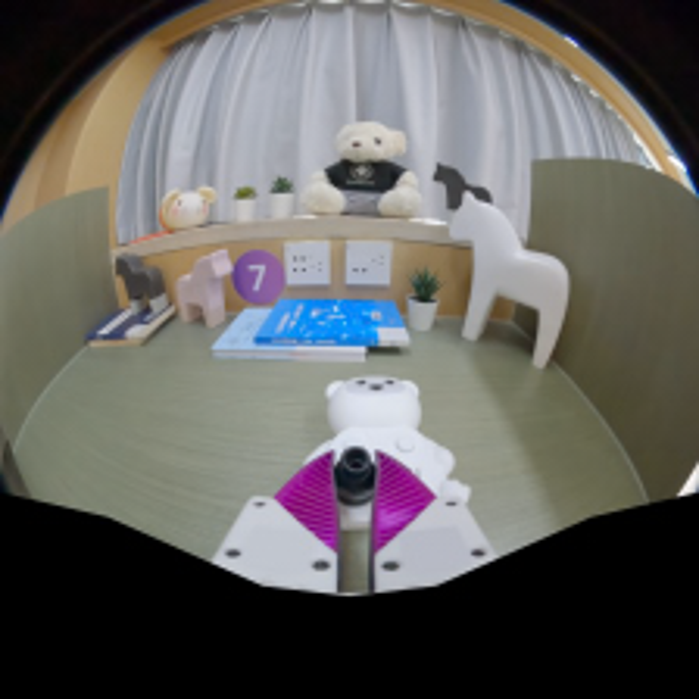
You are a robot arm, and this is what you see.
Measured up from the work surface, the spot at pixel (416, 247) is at 14.3 centimetres.
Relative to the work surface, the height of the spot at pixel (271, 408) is 0.0 centimetres.
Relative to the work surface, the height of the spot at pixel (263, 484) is 0.0 centimetres.
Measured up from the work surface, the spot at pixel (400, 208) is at 21.5 centimetres.
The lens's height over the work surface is 21.3 centimetres.
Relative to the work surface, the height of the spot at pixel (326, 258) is 11.6 centimetres.
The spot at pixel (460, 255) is 13.6 centimetres above the work surface.
